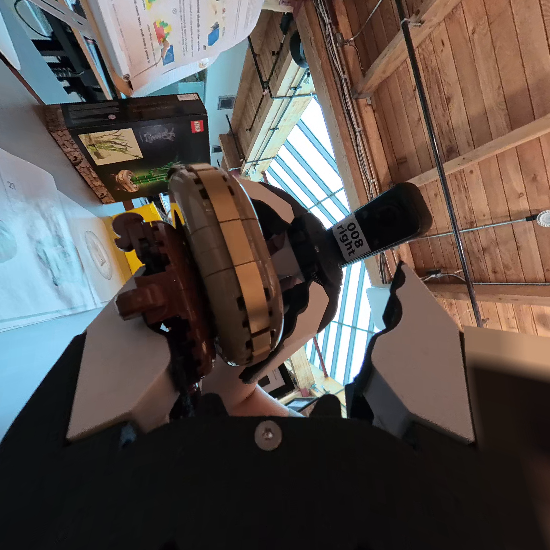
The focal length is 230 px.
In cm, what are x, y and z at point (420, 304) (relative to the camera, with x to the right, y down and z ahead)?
(5.8, 1.2, 9.2)

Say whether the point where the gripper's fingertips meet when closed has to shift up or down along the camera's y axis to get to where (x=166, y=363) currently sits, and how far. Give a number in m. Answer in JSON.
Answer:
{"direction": "down", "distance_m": 0.041}

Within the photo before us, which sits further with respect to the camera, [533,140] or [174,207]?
[533,140]

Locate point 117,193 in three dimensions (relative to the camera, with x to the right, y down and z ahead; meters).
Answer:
(-0.358, -0.186, 0.525)

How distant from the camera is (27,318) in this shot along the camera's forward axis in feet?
0.637

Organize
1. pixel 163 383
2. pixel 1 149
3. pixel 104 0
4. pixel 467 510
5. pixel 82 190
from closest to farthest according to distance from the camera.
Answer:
pixel 467 510 → pixel 163 383 → pixel 1 149 → pixel 104 0 → pixel 82 190

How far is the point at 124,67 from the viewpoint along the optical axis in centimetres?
35.1

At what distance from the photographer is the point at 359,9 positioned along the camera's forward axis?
2616 mm

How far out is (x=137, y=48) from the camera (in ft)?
1.167

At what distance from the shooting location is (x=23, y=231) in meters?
0.225

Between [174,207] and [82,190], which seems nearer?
[174,207]

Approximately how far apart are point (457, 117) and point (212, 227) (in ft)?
9.888

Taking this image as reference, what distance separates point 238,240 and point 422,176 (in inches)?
110.72

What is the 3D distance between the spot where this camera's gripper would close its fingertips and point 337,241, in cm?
10.6

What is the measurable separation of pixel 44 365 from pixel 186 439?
23.4 centimetres

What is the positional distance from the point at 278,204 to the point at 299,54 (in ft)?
12.810

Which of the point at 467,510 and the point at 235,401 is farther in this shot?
the point at 235,401

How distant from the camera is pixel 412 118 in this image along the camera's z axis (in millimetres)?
2485

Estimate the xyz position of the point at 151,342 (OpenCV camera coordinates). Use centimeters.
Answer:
(-4.1, 2.2, 7.7)

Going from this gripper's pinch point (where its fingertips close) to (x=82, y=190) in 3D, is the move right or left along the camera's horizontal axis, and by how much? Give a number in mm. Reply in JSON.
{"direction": "left", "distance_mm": 364}

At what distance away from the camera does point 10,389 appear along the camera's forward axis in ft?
0.523

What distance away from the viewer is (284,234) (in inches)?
8.22

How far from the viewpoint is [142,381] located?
6.5cm

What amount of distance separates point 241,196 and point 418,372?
8.7 cm

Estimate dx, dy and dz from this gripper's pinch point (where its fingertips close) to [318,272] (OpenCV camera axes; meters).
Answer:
(0.037, 0.013, 0.042)

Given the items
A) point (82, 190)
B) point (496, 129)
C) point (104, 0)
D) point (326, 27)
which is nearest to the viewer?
point (104, 0)

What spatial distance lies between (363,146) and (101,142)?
302.6 cm
